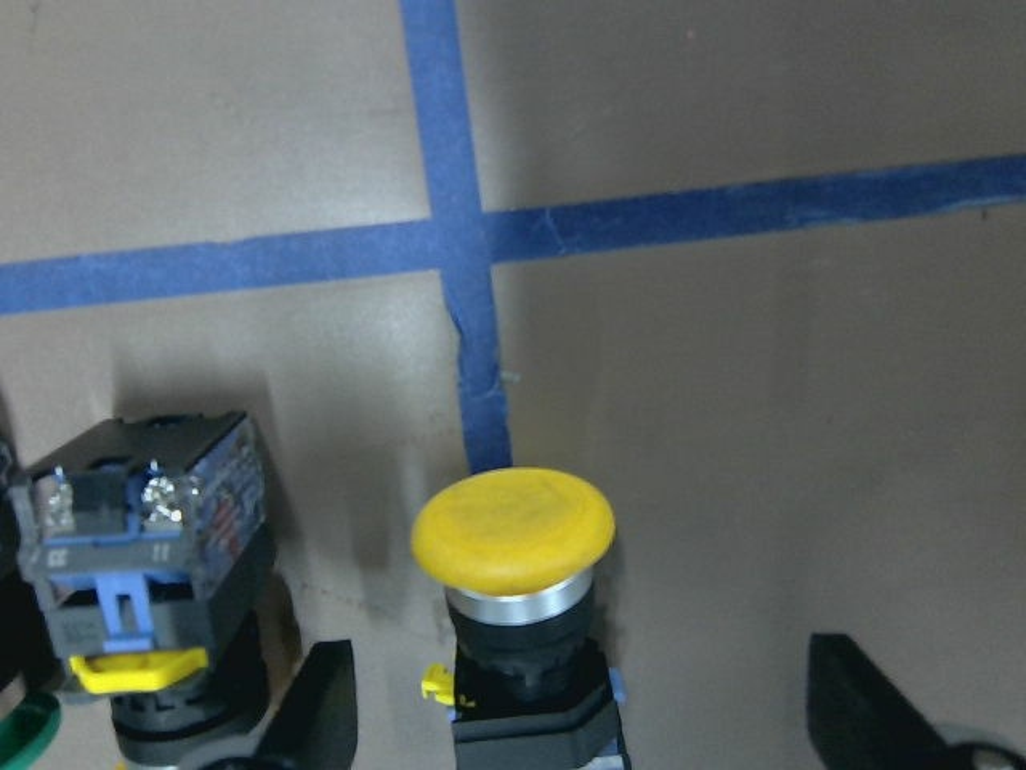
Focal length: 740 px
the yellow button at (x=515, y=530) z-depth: 14 centimeters.
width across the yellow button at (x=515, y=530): 4 centimeters.
